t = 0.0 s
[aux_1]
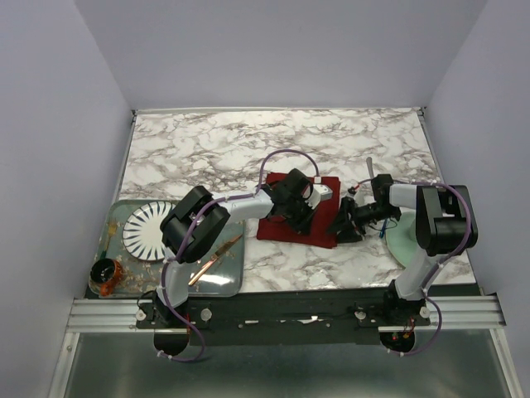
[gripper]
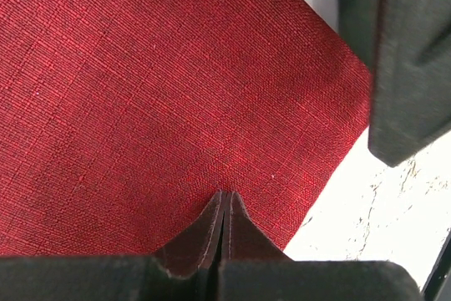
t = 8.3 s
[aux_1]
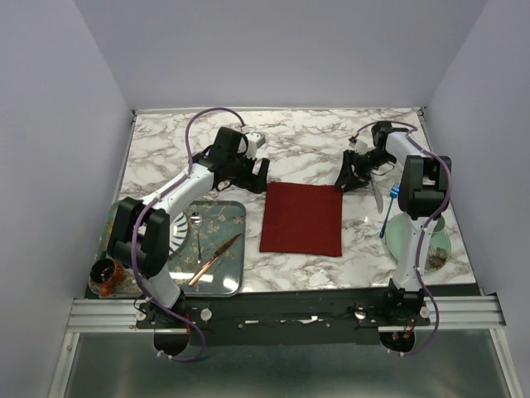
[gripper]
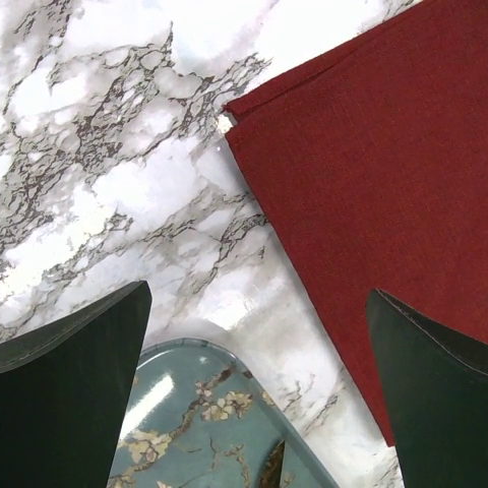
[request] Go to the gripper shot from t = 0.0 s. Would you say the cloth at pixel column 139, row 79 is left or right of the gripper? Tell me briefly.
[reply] Hmm, left.
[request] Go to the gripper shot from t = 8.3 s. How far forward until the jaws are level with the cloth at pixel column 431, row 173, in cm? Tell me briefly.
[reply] Close to 12.7 cm.
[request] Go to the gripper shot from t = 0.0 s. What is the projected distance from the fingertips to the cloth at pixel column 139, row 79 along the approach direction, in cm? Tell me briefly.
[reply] 1.9 cm or so.
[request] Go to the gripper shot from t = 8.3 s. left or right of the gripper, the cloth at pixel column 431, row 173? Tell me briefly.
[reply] Right, that's it.
